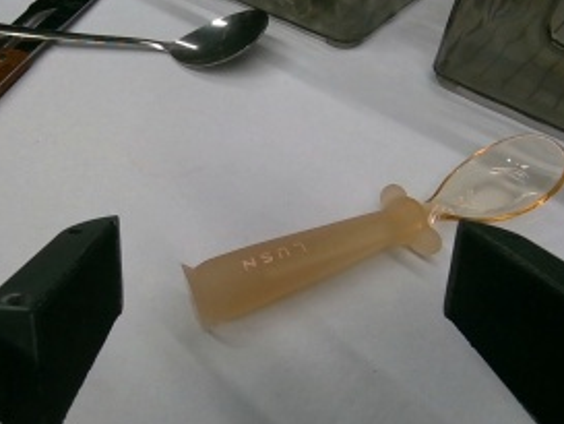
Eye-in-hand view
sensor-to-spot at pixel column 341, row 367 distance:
125mm
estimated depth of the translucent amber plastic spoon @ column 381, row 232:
143mm
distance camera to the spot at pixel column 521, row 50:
170mm
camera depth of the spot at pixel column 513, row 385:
80mm
